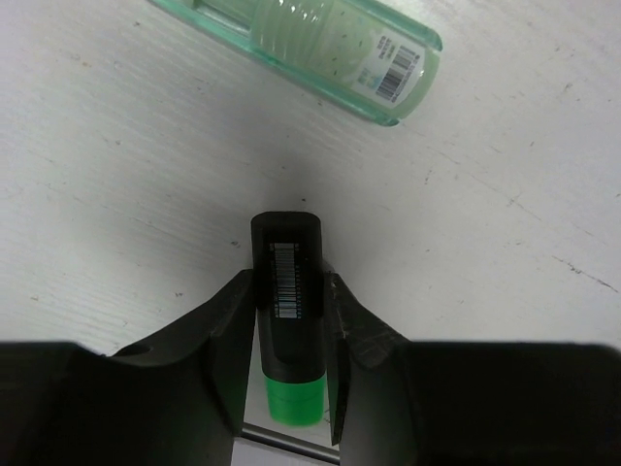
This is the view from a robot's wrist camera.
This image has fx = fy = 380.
the depth at the translucent green capsule @ (x=335, y=49)?
Options: 3.8 inches | 2.2 inches

3.8 inches

Looking at this photo, what's the depth of the spot at (x=20, y=375)?
Options: 1.3 inches | 2.7 inches

1.3 inches

Is the spot at (x=70, y=27) nearer the camera than the green cap @ (x=295, y=400) is?
Options: No | Yes

Yes

